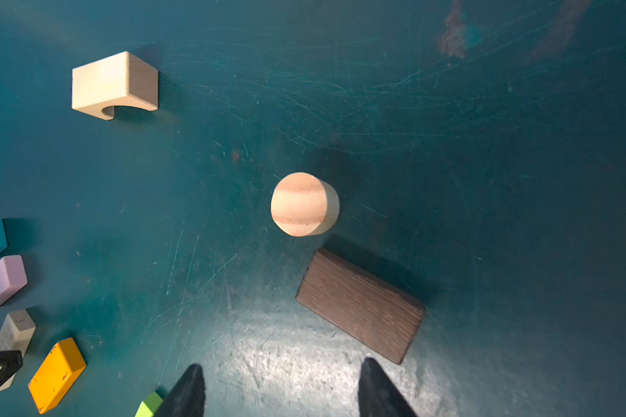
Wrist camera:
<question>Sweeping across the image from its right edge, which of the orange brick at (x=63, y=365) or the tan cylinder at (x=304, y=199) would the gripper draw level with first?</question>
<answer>the tan cylinder</answer>
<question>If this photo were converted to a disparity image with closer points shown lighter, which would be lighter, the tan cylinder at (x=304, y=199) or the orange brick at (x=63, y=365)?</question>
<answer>the tan cylinder</answer>
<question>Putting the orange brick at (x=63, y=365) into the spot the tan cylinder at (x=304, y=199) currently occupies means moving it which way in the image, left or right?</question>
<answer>right</answer>
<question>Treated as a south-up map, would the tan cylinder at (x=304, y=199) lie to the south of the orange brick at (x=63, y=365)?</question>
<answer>yes</answer>
